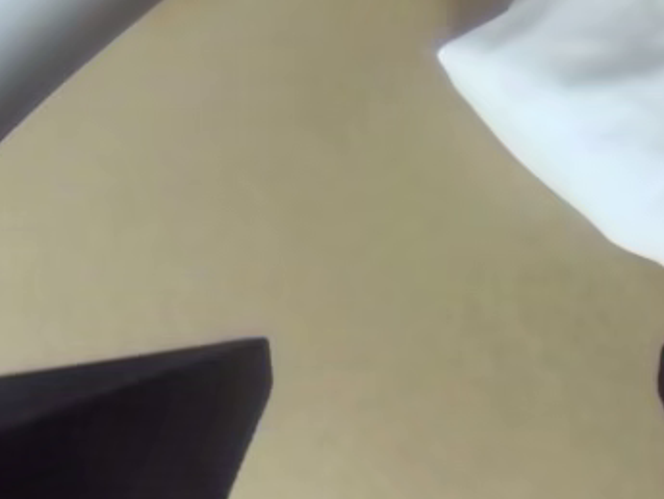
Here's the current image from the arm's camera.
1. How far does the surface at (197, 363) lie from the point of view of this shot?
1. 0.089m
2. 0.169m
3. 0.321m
1. 0.089m
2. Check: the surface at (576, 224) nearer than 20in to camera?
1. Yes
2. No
1. Yes
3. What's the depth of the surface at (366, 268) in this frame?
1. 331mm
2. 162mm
1. 331mm
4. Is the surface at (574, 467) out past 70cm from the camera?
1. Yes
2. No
2. No
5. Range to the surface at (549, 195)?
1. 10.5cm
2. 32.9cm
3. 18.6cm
2. 32.9cm
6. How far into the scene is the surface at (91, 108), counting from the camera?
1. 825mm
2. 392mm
2. 392mm
